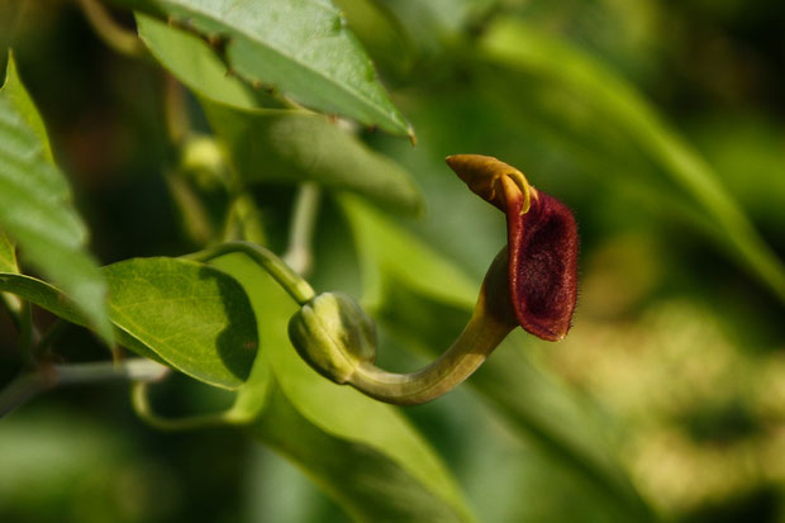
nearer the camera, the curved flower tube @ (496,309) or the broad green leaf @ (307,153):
the curved flower tube
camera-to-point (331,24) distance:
0.159 m
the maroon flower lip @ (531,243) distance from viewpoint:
0.161 m
